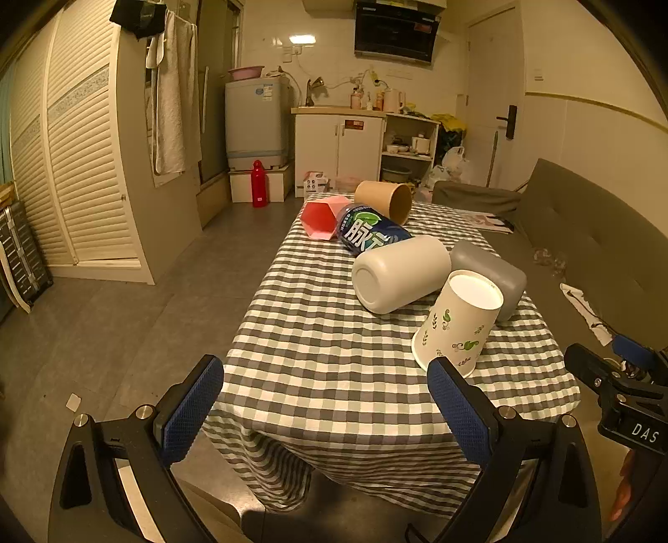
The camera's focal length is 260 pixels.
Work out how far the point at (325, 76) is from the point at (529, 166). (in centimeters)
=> The point at (325, 76) and the point at (529, 166) sit about 185.5 cm from each other.
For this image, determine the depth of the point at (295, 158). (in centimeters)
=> The camera is separated from the point at (295, 158) by 194.2 cm.
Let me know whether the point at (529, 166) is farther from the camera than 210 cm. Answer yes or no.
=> no
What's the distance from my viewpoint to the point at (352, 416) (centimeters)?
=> Relative to the camera, the point at (352, 416) sits at a depth of 18.0 cm.
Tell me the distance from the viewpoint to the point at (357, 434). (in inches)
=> The camera is separated from the point at (357, 434) by 6.6 in.
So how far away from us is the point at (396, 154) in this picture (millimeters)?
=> Relative to the camera, the point at (396, 154) sits at a depth of 1920 mm.
